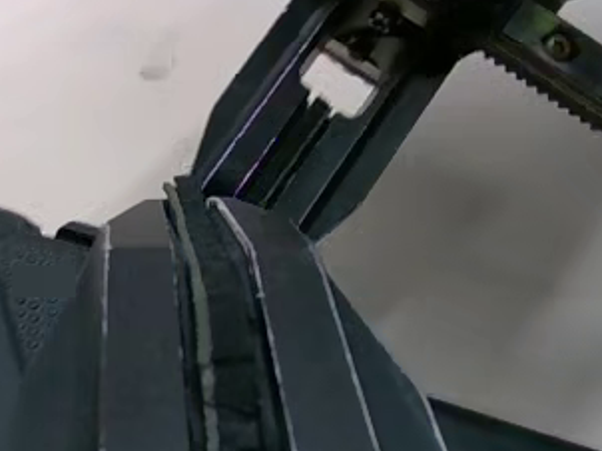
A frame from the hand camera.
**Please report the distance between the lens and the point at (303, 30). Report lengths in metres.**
0.149 metres

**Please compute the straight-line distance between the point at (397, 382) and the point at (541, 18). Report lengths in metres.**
0.097 metres

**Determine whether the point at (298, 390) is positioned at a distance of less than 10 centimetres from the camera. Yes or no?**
Yes

